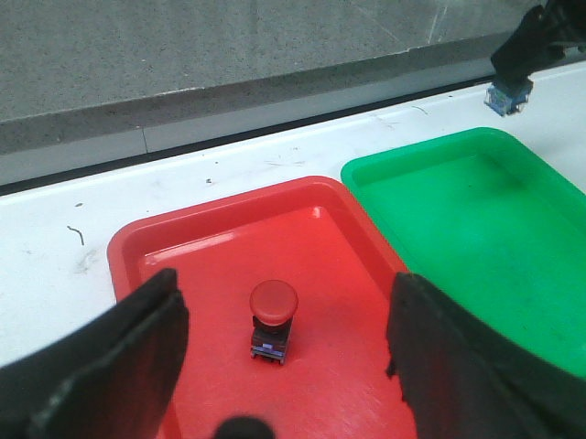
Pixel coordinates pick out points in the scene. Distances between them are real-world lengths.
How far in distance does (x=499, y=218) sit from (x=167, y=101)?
0.410 meters

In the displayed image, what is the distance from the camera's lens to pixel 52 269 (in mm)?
445

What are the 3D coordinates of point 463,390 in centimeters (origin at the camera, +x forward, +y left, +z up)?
(8.2, -3.1, -3.5)

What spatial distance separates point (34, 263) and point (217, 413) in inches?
9.53

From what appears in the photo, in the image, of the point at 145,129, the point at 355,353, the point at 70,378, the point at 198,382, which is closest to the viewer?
the point at 70,378

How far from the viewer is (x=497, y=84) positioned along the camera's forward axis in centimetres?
49.5

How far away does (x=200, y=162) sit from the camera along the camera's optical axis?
0.572m

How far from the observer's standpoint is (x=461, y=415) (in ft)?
0.271

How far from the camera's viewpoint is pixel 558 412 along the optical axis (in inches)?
2.53

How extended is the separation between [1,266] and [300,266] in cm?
29.5

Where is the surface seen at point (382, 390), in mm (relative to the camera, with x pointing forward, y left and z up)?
(378, -74, -160)

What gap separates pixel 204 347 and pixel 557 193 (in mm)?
452

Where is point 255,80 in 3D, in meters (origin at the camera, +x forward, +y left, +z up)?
(0.545, 0.046, 0.144)

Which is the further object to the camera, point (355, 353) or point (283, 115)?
point (283, 115)

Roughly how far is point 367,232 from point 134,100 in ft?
0.961

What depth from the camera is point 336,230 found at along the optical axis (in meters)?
0.503

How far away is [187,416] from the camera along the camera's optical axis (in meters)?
0.354

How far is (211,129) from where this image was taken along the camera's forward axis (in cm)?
58.2

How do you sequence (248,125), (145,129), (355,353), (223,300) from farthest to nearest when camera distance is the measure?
(248,125), (145,129), (223,300), (355,353)

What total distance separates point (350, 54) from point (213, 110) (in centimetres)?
19.8

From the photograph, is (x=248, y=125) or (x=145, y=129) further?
(x=248, y=125)

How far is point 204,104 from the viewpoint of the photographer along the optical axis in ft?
1.770

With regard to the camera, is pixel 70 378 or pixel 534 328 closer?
pixel 70 378
